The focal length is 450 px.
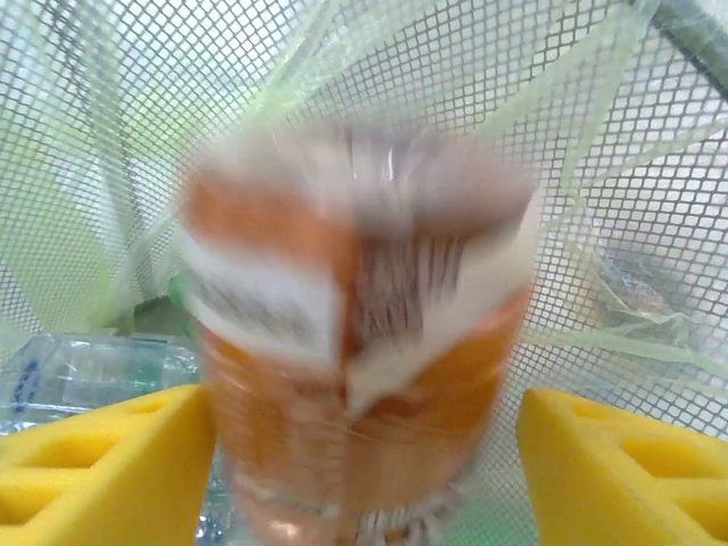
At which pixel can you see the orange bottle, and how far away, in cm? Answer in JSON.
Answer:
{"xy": [353, 341], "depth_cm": 7.5}

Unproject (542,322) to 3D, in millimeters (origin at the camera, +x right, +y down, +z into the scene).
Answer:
(70, 20, 173)

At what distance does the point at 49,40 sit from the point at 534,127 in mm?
133

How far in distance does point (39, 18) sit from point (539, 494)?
0.487ft

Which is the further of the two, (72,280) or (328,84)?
(72,280)

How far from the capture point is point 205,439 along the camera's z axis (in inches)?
3.57

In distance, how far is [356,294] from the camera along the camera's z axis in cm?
7.3

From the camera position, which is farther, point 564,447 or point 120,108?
point 120,108

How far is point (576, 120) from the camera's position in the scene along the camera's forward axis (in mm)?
129

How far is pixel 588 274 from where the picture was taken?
0.491ft

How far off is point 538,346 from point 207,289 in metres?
0.142

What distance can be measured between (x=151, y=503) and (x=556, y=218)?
5.47 inches

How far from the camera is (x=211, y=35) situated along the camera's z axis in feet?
0.414

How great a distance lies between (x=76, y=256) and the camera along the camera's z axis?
18.3cm

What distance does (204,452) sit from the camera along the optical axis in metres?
0.090

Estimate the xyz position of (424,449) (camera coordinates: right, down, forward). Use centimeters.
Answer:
(1.2, 3.5, 8.7)

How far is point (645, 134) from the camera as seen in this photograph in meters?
0.120

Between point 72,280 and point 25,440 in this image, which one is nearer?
point 25,440
